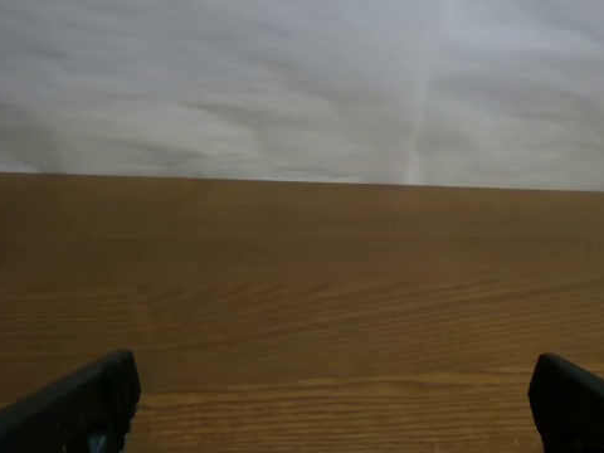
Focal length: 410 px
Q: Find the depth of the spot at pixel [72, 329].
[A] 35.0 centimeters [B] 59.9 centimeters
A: [A] 35.0 centimeters
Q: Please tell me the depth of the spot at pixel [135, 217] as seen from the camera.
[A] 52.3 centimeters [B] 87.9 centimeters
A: [A] 52.3 centimeters
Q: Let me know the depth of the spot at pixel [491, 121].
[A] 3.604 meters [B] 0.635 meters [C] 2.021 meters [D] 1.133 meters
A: [B] 0.635 meters
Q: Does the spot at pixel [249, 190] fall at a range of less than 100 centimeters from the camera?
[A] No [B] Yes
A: [B] Yes
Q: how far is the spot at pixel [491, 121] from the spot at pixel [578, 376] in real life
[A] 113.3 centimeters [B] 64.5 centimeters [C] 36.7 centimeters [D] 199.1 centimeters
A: [B] 64.5 centimeters
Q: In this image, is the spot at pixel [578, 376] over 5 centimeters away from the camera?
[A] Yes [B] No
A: [A] Yes
